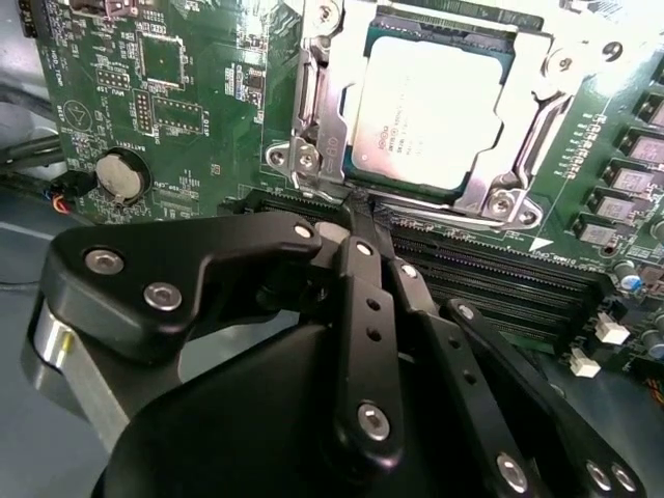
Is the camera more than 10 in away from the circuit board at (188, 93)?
No.

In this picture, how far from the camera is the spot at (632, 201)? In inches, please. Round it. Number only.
5

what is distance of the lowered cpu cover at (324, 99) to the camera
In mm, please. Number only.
134

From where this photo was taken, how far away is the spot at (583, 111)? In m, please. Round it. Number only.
0.12

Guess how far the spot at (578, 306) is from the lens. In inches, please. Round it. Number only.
6

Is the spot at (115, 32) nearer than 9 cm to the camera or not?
No.

